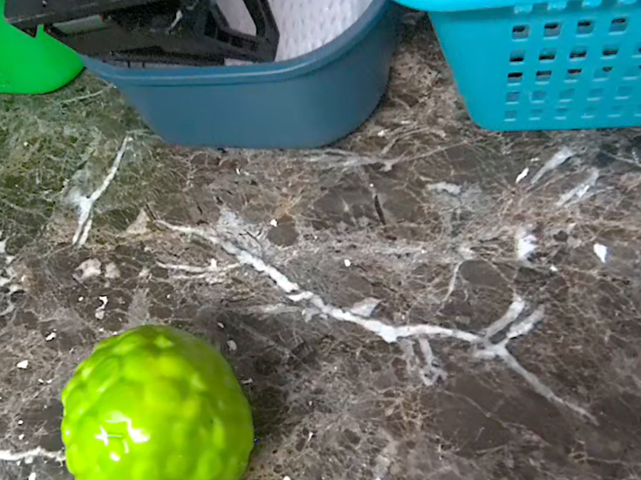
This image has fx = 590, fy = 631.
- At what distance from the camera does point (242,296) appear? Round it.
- 11 in
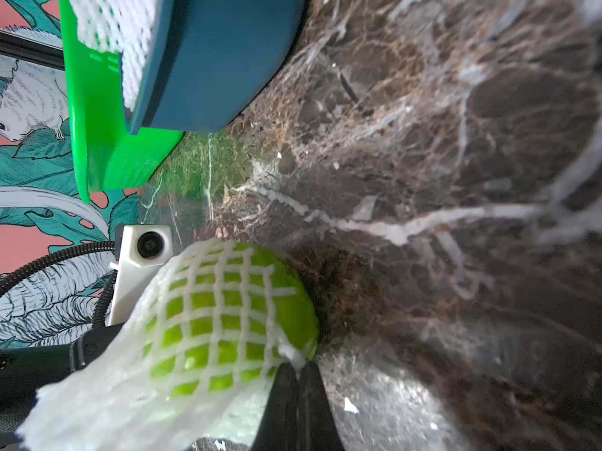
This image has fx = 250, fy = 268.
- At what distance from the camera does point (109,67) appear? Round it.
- 8 in
